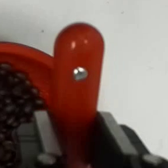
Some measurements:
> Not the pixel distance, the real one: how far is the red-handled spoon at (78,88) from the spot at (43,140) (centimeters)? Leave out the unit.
2.6
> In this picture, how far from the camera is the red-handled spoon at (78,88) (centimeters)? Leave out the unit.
16.0
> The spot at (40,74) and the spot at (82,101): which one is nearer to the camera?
spot at (82,101)
